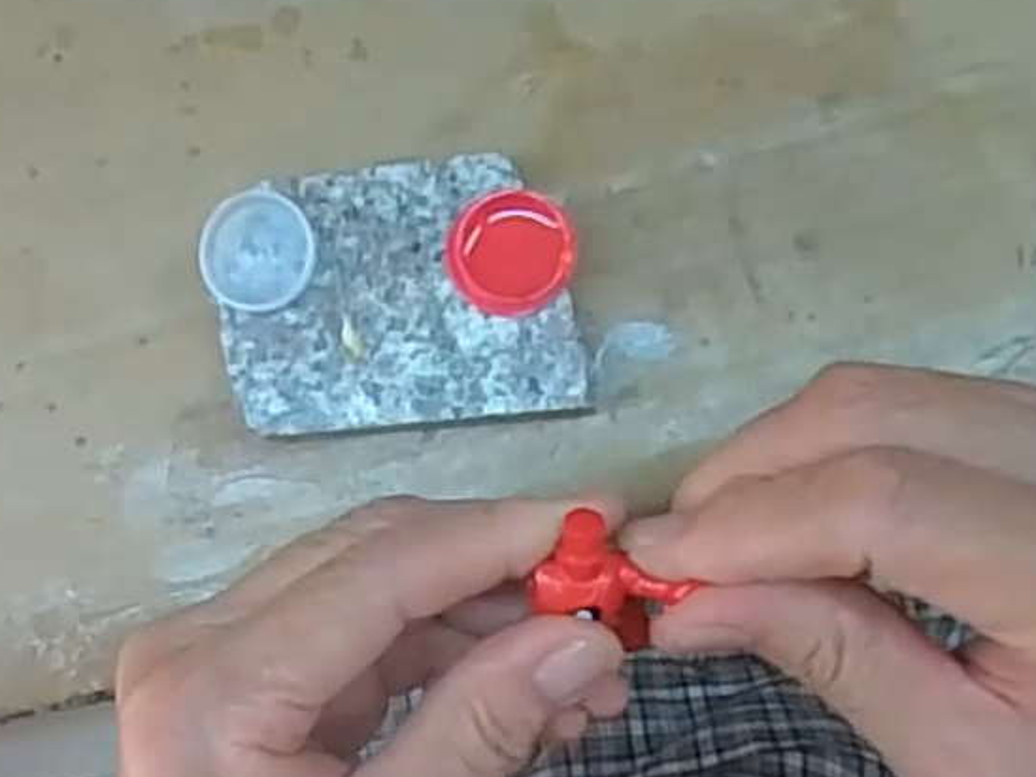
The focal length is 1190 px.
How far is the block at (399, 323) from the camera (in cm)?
28.3
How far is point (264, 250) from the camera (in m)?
0.275
